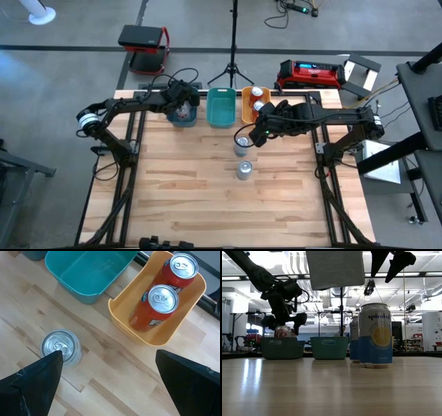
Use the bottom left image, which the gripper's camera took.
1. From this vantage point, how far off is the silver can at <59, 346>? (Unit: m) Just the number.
0.230
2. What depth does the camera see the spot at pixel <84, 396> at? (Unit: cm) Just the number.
33.0
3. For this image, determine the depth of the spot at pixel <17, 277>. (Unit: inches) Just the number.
14.6
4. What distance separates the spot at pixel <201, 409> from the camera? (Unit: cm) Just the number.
7.1
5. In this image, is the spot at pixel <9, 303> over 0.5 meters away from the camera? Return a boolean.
false
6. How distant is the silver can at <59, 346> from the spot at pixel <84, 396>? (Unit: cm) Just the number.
15.8
